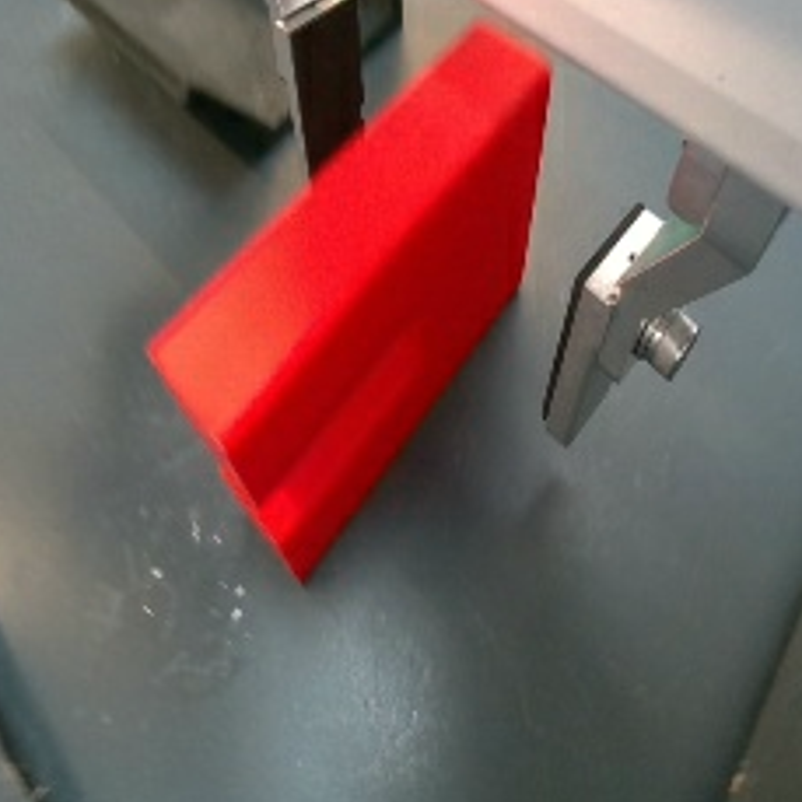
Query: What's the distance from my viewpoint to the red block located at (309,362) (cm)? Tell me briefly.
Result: The red block located at (309,362) sits 10.3 cm from the camera.
